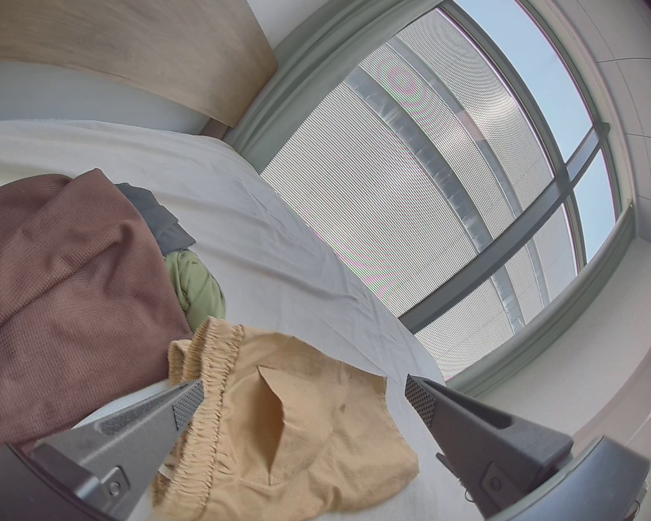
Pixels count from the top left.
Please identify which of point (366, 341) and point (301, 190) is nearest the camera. point (366, 341)
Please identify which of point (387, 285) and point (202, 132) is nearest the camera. point (202, 132)
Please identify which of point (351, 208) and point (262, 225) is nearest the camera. point (262, 225)
